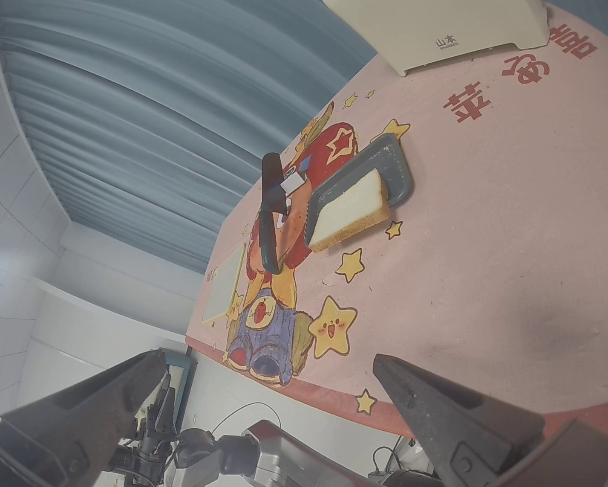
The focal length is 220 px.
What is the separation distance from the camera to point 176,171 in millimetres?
1413

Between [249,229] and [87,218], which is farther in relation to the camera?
[87,218]

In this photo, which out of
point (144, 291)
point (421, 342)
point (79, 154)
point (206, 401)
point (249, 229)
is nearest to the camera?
point (421, 342)

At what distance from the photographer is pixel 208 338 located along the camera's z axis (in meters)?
0.517

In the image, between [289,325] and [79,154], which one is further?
[79,154]

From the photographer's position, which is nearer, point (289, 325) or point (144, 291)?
point (289, 325)

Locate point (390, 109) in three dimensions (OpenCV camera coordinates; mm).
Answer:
(125, -185, 276)

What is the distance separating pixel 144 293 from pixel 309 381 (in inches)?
153.22

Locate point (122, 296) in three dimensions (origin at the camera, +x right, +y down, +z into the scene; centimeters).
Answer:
(-287.5, 85.8, 275.9)

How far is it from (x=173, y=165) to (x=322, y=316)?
1.604m

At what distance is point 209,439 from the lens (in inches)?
12.02

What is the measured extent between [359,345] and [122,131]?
5.697ft

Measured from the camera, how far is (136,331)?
272.9 cm

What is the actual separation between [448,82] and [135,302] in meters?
4.065

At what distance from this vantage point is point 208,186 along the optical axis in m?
1.546

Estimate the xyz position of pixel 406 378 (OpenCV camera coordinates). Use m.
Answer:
(0.041, 0.051, 0.075)

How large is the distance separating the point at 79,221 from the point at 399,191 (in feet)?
14.138

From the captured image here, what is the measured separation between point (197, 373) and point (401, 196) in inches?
142.66

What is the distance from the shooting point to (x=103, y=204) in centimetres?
192.8

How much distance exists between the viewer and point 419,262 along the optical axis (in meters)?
0.173

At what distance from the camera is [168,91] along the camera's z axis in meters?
0.858

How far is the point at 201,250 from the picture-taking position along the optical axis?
8.829ft

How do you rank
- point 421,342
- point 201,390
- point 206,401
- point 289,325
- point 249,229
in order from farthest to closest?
1. point 201,390
2. point 206,401
3. point 249,229
4. point 289,325
5. point 421,342
